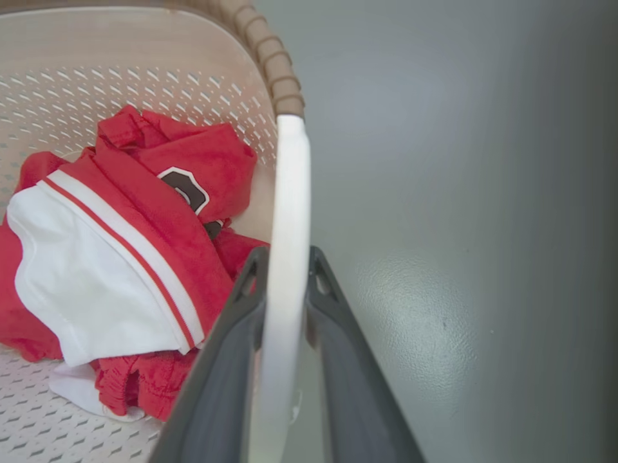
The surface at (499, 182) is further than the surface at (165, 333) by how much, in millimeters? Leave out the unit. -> 62
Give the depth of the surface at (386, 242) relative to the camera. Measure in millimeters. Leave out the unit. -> 241
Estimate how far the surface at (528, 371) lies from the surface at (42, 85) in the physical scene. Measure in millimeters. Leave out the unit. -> 362
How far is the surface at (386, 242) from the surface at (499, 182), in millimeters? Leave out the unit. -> 90
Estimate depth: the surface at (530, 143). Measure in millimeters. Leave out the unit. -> 242
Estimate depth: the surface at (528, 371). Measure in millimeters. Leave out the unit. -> 213
